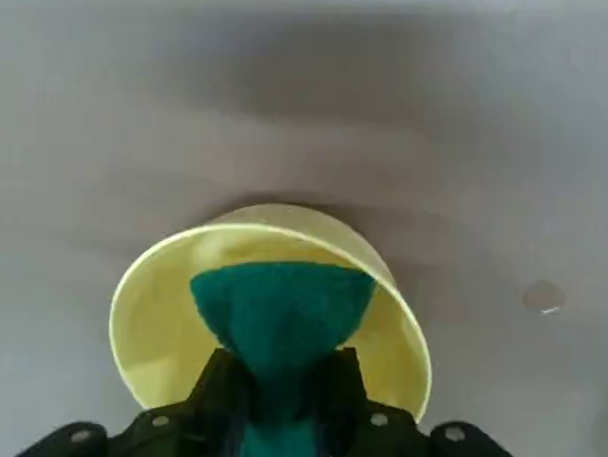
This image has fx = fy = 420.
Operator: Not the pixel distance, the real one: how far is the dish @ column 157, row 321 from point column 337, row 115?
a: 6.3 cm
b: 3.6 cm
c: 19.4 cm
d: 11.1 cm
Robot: d
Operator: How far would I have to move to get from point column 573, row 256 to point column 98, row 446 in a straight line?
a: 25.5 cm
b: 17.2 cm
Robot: b
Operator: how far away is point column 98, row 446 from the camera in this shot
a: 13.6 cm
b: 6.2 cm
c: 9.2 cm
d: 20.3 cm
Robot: c
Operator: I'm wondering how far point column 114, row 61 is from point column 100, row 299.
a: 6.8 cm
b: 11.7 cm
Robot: b
